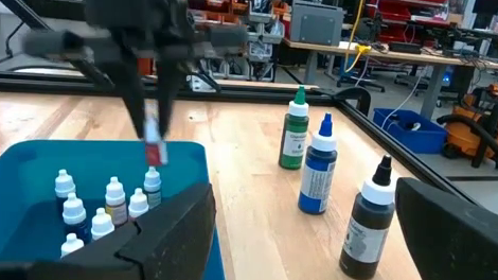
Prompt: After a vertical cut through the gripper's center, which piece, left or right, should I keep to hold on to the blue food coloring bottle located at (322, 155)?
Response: right

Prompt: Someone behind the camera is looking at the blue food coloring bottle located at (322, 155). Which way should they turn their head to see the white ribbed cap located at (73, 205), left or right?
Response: left

